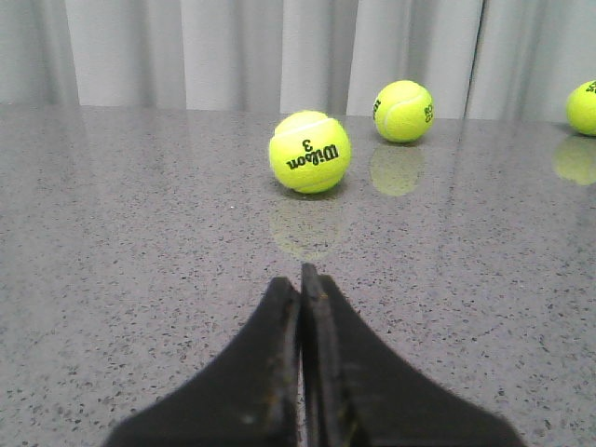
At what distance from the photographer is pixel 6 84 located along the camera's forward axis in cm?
63.3

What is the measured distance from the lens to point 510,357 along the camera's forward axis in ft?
0.694

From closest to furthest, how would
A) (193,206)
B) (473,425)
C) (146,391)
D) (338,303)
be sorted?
(473,425) → (338,303) → (146,391) → (193,206)

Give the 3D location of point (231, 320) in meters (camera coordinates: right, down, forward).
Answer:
(-0.034, 0.060, 0.231)

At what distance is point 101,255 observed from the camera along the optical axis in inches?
11.27

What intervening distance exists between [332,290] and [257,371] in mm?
37

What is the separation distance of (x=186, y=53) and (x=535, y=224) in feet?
1.544

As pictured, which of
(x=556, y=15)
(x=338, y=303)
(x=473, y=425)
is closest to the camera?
(x=473, y=425)

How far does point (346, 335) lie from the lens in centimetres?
8.6

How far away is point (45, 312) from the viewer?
236 mm

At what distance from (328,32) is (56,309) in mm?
476

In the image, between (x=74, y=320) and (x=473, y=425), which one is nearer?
(x=473, y=425)

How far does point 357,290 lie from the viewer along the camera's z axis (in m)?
0.256

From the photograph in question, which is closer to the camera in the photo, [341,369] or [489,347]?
[341,369]

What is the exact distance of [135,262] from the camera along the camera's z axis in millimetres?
280

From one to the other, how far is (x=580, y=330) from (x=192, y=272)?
0.209m

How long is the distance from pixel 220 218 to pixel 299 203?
65mm

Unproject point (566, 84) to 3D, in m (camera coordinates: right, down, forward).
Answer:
(0.357, -0.158, 0.614)

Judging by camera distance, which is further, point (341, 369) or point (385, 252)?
point (385, 252)

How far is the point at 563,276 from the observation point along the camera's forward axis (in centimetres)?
27.4

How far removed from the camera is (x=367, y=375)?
0.073 meters

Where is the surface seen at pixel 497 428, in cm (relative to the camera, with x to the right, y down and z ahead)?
(2.6, 2.9, 5.9)

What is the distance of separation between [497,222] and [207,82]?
0.432 m
